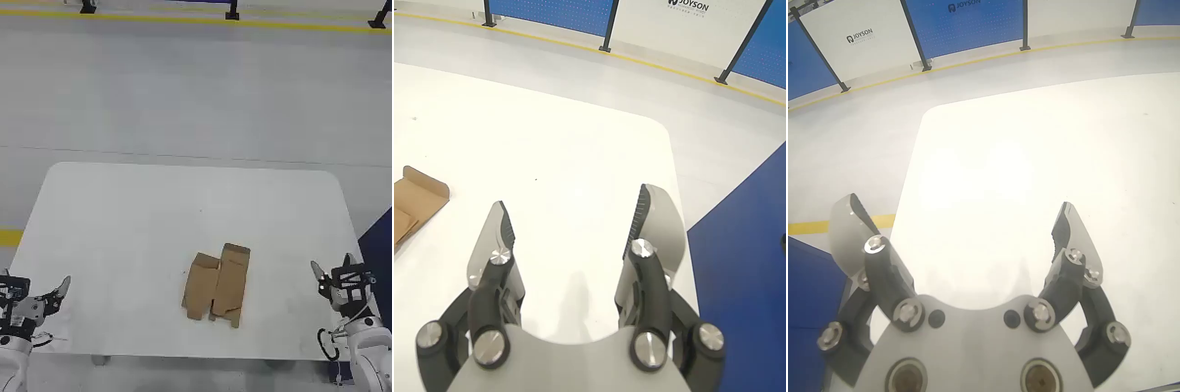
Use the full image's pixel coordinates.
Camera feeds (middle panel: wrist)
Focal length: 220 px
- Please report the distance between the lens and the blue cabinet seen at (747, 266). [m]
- 0.268m
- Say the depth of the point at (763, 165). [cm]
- 32.2cm
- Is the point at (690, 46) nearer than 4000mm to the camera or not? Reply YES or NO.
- YES
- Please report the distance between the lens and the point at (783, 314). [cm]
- 20.7cm
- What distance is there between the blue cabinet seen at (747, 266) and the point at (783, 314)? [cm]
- 6.7cm
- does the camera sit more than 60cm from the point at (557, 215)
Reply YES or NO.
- NO
